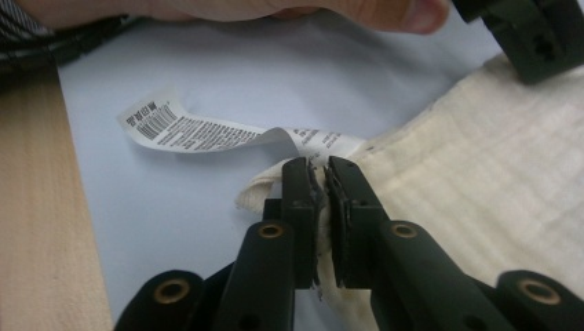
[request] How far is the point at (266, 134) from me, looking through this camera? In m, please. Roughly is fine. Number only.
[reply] 0.11
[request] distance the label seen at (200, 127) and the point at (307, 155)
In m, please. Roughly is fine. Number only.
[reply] 0.06
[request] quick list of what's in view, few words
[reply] cream cloth, tag, black gripper, hand, pale blue sheet, wood surface
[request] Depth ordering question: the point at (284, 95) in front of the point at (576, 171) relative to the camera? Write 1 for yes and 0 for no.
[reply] 0
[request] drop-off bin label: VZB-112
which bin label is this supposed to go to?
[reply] It should go to the bin labelled VZB-112.
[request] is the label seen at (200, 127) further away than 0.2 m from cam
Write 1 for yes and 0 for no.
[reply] 0
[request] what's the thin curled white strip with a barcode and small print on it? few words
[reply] a fabric care label
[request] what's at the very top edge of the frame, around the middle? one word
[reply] Hand
